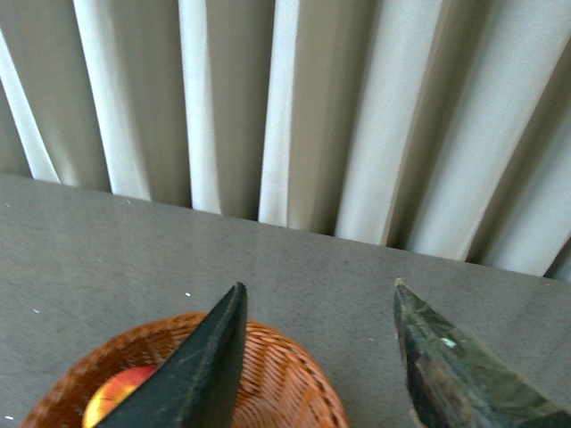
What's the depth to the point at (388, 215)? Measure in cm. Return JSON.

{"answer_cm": 54.3}

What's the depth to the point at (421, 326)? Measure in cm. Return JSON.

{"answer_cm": 8.0}

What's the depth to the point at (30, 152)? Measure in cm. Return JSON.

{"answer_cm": 62.2}

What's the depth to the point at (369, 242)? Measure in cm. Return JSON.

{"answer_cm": 58.0}

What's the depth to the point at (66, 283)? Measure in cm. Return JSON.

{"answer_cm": 45.5}

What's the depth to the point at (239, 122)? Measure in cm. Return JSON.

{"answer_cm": 52.6}

